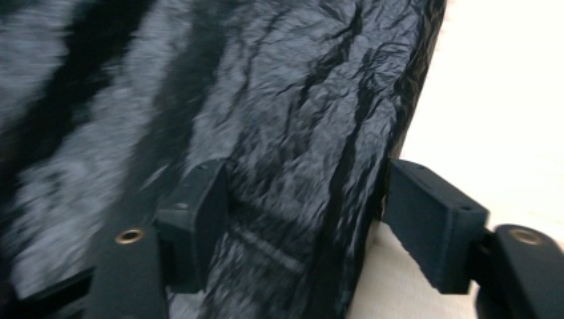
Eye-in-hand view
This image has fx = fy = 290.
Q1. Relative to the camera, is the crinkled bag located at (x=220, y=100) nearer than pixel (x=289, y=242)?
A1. no

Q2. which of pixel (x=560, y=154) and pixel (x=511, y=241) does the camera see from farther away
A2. Pixel (x=560, y=154), I'd say.

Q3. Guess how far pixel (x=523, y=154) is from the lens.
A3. Somewhere near 12.8 cm.

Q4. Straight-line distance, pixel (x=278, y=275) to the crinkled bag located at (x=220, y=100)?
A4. roughly 8.7 cm

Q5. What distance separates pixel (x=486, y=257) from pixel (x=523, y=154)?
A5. About 9.0 cm.

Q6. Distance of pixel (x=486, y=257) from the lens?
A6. I'd estimate 6.6 cm.

